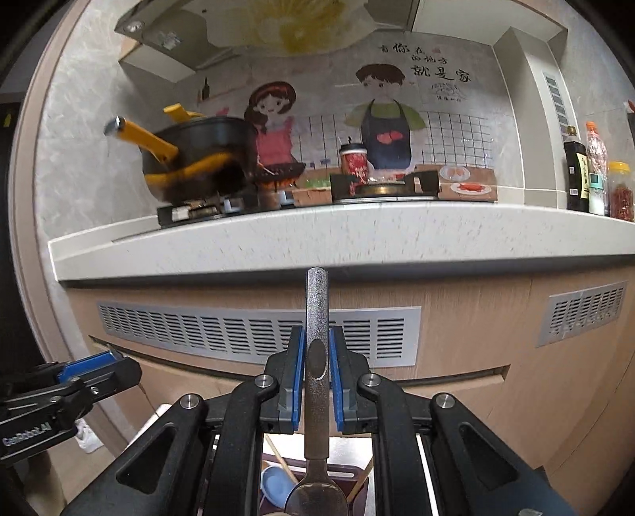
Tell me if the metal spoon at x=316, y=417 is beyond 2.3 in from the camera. yep
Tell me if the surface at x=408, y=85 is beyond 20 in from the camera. yep
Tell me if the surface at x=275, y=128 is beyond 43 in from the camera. nope
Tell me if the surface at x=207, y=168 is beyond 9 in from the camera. yep
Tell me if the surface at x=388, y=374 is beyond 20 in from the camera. nope
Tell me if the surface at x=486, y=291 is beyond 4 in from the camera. yep
